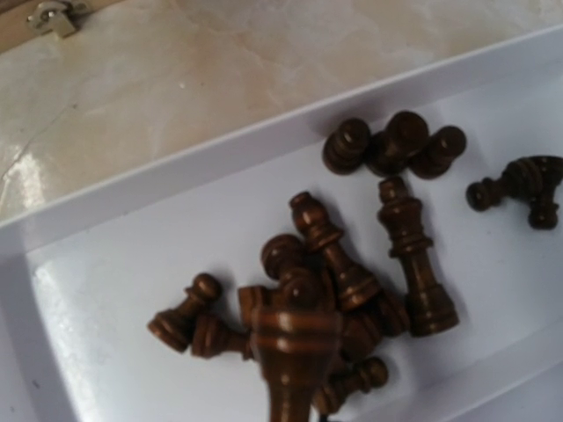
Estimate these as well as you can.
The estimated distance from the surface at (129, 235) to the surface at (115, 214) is 9 millimeters.
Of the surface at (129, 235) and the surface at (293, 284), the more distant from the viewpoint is the surface at (129, 235).
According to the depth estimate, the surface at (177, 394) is 151 millimeters from the camera.
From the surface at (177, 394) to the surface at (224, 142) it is 90 millimeters.
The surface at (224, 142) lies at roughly 132 millimeters from the camera.
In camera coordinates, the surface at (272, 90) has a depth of 170 millimeters.
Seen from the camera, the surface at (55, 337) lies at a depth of 153 millimeters.
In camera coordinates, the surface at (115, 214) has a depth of 159 millimeters.
